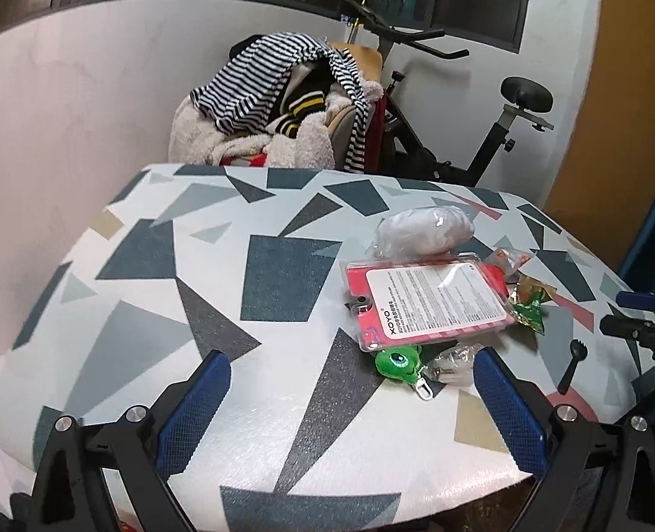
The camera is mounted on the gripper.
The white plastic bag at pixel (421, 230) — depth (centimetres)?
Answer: Approximately 30.1 centimeters.
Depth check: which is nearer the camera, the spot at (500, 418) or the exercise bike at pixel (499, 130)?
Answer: The spot at (500, 418) sits closer.
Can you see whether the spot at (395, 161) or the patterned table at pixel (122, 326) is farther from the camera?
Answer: The spot at (395, 161).
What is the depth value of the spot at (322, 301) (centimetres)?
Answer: 30.2 centimeters, roughly.
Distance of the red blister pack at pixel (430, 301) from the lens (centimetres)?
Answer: That's 27.0 centimeters.
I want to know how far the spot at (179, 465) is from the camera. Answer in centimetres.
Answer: Around 6.5 centimeters.
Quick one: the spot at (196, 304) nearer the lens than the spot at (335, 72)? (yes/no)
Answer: yes
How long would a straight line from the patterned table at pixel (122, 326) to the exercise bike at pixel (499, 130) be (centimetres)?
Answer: It comes to 117.4 centimeters.
